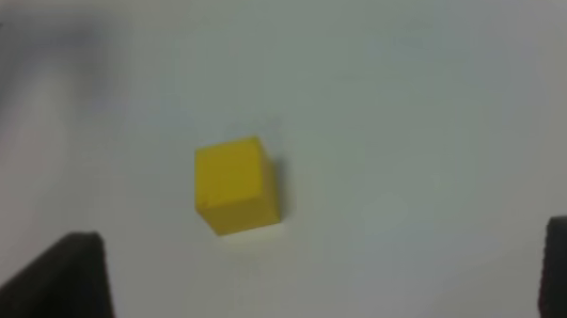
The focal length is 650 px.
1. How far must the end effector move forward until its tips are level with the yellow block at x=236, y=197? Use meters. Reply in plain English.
About 0.223 m along the axis.
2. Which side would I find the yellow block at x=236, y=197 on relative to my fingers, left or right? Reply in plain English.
Pretty sure it's left.
